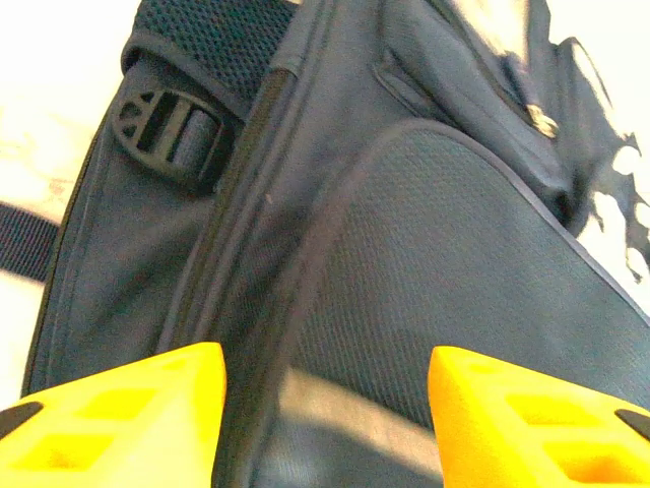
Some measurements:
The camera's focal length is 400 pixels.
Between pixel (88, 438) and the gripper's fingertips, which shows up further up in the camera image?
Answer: the gripper's fingertips
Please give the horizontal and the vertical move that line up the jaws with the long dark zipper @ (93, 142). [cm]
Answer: left by 8.8; up by 3.3
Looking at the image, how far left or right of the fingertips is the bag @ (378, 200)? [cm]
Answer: right by 1.5
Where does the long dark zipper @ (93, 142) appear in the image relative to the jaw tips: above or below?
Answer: above
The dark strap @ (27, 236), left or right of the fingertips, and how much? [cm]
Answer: left by 11.9
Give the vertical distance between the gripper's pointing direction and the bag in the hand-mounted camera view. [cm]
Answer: up by 2.3
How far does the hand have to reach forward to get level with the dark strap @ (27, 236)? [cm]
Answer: 6.5
